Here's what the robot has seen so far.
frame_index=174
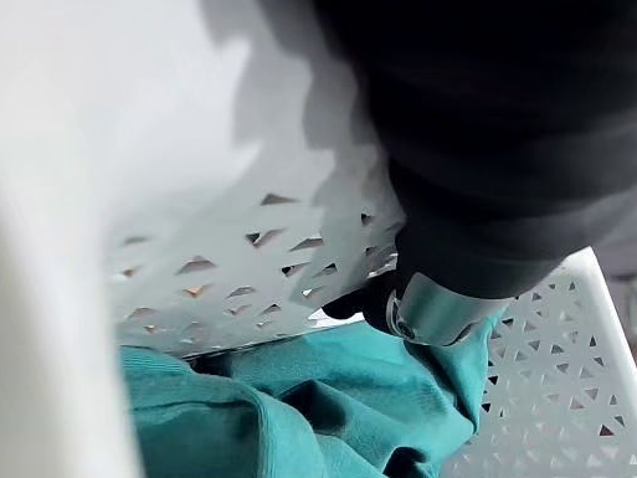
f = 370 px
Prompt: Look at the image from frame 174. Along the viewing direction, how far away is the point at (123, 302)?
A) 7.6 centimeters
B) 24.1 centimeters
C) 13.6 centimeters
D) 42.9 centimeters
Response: A

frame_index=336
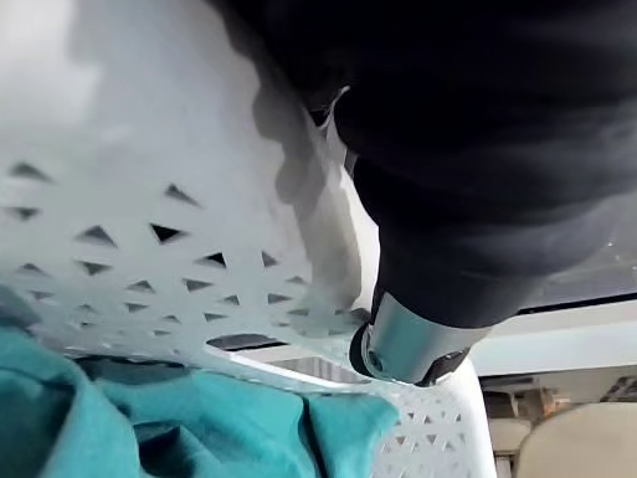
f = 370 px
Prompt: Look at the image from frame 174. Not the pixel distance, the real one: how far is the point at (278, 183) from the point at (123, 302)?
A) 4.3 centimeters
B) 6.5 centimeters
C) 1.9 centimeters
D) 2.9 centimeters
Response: A

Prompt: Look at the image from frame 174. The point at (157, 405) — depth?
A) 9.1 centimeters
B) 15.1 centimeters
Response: A

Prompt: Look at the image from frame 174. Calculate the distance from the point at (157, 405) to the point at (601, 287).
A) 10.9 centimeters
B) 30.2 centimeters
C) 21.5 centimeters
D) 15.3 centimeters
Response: C

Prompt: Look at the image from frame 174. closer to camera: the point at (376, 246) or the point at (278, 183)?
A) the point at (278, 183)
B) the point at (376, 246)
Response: A

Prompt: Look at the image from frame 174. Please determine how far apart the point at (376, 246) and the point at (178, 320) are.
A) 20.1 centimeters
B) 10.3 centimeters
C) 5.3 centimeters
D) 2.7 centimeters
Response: C

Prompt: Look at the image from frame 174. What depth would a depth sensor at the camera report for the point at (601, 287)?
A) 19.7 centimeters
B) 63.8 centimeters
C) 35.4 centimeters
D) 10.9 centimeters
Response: A

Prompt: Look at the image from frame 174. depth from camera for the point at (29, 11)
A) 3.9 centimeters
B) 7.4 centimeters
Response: A

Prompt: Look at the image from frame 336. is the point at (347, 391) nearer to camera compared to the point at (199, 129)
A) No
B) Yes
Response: A

